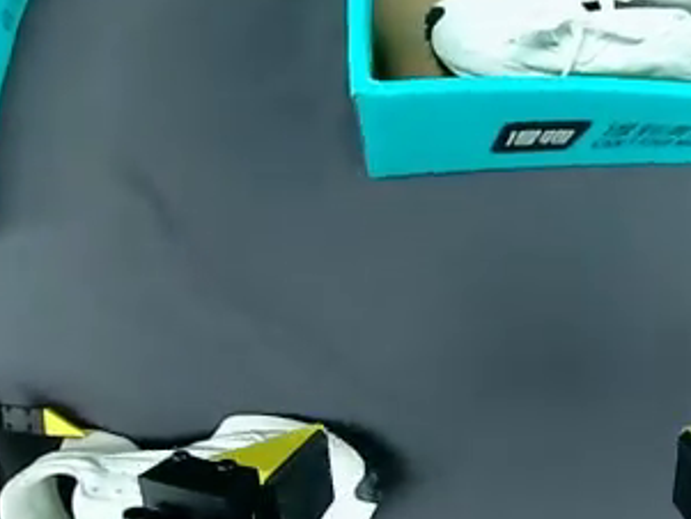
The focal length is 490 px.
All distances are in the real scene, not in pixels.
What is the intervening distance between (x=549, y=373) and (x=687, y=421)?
0.442 ft

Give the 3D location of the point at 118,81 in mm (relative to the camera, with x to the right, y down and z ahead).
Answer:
(-222, -155, 391)

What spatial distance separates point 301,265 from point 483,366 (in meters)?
0.149

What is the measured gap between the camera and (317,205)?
1.166 ft

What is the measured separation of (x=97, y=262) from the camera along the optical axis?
372 mm

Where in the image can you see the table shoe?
(83, 485)

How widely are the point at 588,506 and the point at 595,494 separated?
0.011 meters

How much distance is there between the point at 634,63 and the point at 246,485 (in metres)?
0.321

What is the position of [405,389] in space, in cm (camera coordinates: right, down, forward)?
(4.0, 9.2, 33.4)

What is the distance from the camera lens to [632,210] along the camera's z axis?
12.93 inches

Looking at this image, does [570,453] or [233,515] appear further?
[570,453]

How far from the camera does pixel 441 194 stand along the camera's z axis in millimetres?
346

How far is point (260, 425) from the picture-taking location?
0.335 meters

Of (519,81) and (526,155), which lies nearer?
(519,81)

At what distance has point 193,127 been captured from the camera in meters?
0.375

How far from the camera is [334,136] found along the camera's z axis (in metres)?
0.360

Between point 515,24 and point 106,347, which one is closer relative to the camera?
point 515,24

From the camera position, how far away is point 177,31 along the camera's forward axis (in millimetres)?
390
